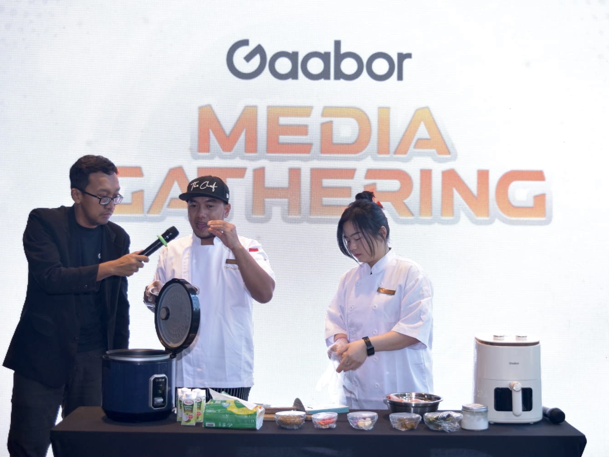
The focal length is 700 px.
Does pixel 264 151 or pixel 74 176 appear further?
pixel 264 151

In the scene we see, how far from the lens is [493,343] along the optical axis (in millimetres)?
2235

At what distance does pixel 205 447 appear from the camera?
2032 mm

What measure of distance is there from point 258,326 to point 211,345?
98 cm

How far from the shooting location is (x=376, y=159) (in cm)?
386

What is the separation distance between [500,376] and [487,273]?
1.67 metres

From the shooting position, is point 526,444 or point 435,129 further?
point 435,129

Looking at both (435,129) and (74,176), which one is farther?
(435,129)

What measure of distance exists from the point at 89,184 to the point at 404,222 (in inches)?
67.7

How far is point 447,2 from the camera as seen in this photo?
3865mm

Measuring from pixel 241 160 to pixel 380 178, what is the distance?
78cm

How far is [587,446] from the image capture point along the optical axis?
12.5 ft

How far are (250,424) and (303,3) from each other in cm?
258

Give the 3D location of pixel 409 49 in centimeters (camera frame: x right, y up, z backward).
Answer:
(58, 99, -385)

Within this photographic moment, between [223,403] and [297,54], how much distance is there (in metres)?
2.32

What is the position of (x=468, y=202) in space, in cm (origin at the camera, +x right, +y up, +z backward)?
(91, 15, -386)

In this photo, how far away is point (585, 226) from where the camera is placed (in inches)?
150

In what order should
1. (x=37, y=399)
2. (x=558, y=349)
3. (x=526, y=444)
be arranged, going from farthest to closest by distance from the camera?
(x=558, y=349)
(x=37, y=399)
(x=526, y=444)

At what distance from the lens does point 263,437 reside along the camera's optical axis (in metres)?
2.04

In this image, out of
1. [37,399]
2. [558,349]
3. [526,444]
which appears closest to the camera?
[526,444]

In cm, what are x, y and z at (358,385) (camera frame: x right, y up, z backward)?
(21, -61, -271)

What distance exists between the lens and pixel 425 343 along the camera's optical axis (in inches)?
100

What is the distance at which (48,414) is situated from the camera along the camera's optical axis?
113 inches
